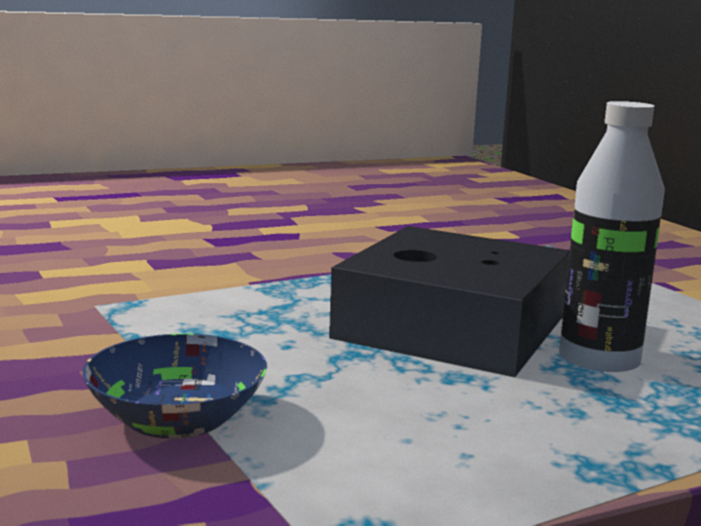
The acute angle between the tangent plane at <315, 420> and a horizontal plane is 0°.
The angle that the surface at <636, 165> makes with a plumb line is 24°.
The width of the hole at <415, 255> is 0.033 m.
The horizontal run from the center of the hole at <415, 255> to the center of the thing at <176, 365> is 0.226 m.
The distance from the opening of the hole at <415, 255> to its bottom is 0.008 m.
